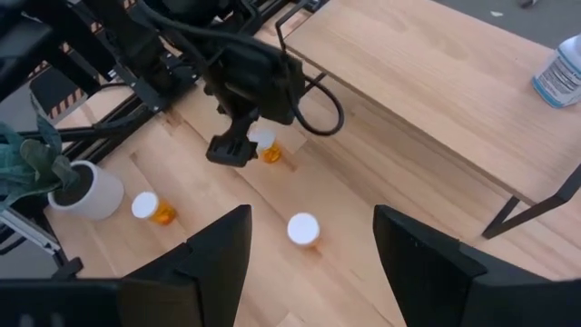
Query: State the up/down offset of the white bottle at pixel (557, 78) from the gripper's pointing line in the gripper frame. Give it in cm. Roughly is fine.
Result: up 3
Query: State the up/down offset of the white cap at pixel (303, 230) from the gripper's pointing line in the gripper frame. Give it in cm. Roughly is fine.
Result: down 18
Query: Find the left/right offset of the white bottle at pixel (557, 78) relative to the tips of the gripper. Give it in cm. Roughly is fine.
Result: right 29
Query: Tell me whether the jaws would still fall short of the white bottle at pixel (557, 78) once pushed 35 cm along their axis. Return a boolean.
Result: False
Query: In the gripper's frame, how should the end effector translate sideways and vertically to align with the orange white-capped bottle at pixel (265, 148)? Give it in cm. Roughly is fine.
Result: left 5, down 10
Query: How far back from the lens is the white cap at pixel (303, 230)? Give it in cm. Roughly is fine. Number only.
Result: 42
